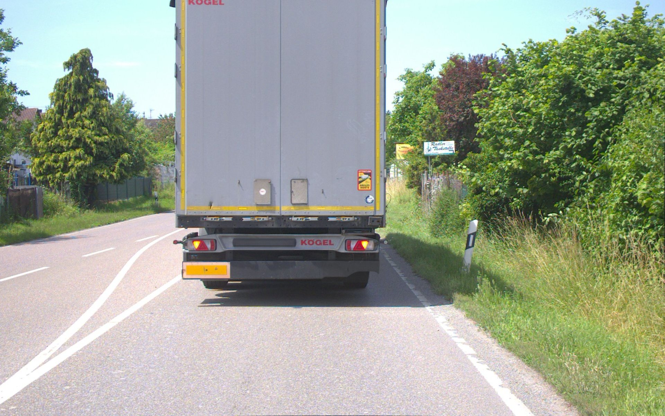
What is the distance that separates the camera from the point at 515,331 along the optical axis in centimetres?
1154

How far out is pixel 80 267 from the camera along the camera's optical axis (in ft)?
69.1

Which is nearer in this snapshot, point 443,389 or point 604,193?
point 443,389

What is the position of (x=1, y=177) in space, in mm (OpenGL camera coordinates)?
(-11389, 915, -41069)

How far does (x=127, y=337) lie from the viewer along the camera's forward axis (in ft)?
38.4

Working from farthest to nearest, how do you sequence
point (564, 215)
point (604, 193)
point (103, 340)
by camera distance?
1. point (564, 215)
2. point (604, 193)
3. point (103, 340)

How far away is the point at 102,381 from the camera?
915 cm

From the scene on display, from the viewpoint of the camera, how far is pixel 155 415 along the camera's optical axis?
7741 mm

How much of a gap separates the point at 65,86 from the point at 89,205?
6184 millimetres

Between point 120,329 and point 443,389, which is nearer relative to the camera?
point 443,389

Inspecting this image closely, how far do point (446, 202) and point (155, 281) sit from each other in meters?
19.0

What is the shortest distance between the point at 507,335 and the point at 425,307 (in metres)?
3.41

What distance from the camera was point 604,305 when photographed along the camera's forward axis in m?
14.4

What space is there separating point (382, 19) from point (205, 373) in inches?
220

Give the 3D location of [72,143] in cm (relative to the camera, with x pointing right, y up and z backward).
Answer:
(-1185, 275, -5453)

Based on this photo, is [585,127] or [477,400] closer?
[477,400]

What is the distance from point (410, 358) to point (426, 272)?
9276 millimetres

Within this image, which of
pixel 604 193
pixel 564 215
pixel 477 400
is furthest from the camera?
pixel 564 215

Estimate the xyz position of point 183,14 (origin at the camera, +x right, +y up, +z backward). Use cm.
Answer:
(-168, 215, -1357)

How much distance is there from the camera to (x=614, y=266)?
15.3 meters

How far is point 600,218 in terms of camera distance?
17.7 meters

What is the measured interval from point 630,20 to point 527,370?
13.8 metres

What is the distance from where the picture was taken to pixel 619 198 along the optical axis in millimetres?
18014
